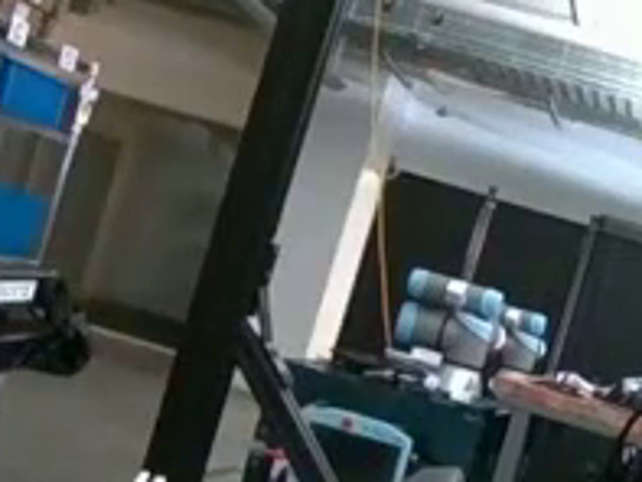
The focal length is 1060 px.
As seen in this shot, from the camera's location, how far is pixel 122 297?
17.260ft

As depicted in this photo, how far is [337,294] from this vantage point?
490.0 cm

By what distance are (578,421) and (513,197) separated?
2612 millimetres

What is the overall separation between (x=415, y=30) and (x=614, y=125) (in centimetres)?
104.1

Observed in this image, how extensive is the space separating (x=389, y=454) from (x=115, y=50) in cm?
336.3

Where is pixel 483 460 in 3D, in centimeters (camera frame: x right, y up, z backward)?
(44.9, -60.8, -286.9)

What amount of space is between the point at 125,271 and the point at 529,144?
2.025m

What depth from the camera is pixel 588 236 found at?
473.7cm

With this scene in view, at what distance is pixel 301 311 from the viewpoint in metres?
4.782

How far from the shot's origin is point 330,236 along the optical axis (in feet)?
16.285

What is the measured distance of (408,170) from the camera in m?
5.356

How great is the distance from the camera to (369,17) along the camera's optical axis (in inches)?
195.42

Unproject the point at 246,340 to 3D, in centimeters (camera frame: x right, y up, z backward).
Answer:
(-5.0, -7.4, -80.4)

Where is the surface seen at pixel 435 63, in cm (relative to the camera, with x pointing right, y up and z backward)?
(57.1, 85.9, -521.0)

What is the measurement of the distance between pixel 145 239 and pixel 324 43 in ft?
14.902

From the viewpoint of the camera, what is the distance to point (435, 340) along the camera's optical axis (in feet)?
9.687

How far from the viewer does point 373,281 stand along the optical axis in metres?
4.913
